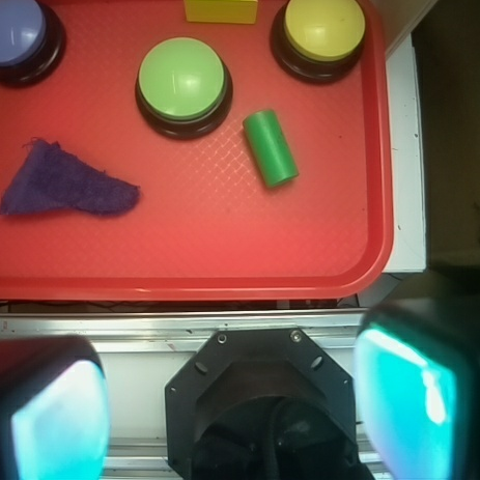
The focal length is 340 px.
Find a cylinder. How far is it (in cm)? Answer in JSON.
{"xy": [271, 146], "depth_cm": 28.1}
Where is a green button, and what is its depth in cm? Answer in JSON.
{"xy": [182, 83], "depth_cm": 27.5}
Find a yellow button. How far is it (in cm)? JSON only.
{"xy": [325, 29], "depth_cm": 28.0}
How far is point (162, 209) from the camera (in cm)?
30.1
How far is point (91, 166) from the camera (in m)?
0.301
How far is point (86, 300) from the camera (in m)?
0.288
